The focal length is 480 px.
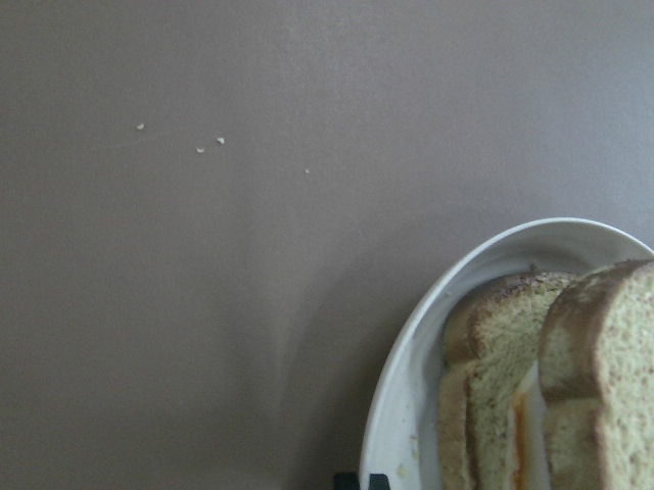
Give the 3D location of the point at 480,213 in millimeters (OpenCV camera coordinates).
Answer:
(68, -15, 211)

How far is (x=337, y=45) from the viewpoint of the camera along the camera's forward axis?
202 mm

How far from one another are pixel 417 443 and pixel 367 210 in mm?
90

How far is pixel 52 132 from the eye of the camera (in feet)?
0.51

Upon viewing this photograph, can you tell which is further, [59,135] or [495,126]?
[495,126]

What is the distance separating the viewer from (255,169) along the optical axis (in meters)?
0.18

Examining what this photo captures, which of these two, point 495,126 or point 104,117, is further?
point 495,126

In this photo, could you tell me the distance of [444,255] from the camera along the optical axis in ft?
0.66

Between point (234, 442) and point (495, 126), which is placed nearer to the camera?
point (234, 442)

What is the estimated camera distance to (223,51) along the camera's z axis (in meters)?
0.18

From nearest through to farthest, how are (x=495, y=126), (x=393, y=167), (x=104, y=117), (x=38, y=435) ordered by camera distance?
(x=38, y=435), (x=104, y=117), (x=393, y=167), (x=495, y=126)

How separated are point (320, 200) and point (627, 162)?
17.9cm

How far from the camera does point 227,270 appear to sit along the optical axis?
0.17 meters

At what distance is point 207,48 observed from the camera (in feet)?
0.59

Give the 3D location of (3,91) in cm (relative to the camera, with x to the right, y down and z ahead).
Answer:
(-10.5, -5.1, 15.3)

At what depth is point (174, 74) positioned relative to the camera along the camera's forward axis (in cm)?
17.4

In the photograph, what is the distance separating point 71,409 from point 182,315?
0.138ft

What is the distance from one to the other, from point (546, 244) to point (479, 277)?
0.04 meters

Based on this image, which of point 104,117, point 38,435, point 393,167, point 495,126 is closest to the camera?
point 38,435

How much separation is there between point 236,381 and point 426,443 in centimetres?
7.3

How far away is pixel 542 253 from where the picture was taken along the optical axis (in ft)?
0.66

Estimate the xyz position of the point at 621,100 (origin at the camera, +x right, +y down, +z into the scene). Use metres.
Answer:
(0.162, -0.081, 0.261)

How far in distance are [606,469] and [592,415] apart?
0.56 inches
